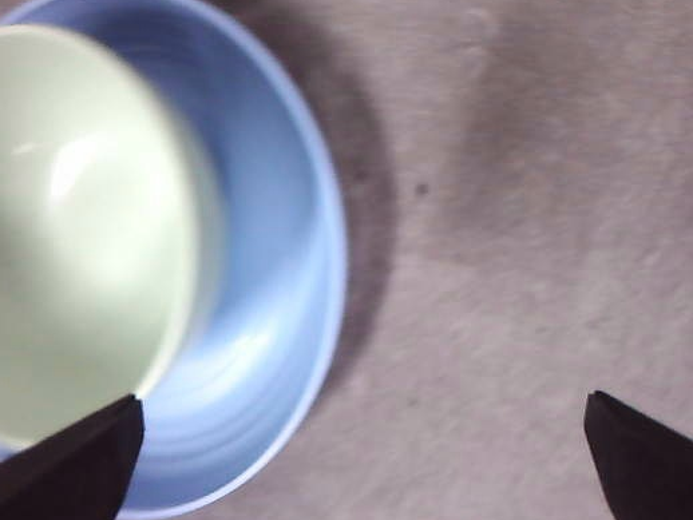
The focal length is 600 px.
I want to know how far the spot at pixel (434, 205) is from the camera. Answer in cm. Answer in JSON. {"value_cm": 21.4}
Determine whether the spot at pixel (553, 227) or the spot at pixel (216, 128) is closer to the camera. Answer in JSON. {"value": "spot at pixel (553, 227)"}
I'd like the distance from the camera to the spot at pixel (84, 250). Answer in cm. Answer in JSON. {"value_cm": 25.7}
